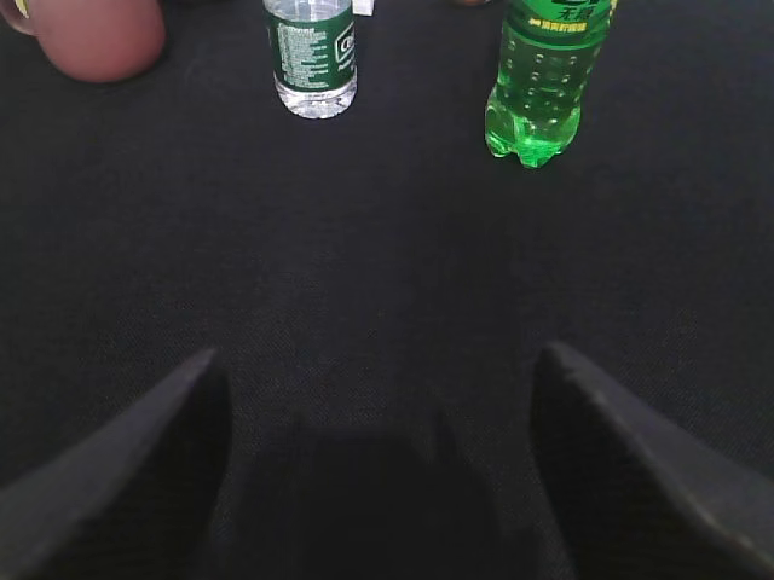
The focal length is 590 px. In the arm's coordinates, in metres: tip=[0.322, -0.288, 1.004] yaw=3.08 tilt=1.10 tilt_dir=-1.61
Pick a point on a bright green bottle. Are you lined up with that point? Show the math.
Bright green bottle: pixel (547, 75)
Where the gripper would land, going straight down: (395, 552)
Gap right in the picture ≈ 0.080 m
Gap up in the picture ≈ 0.194 m
Picture right, in the arm's axes = (cos(yaw), sin(yaw)) = (cos(3.08), sin(3.08)) = (-0.998, 0.062)
Picture up, in the arm's axes = (-sin(yaw), cos(yaw)) = (-0.062, -0.998)
Move = gap right * picture right + gap up * picture up = 0.080 * (-0.998, 0.062) + 0.194 * (-0.062, -0.998) = (-0.092, -0.189) m
Goal = tip + move = (0.322, -0.288) + (-0.092, -0.189) = (0.230, -0.477) m
Distance to move = sqrt((-0.092)^2 + (-0.189)^2) = 0.210 m
Lined up (within 0.02 m)? 0.210 >= 0.02, so no
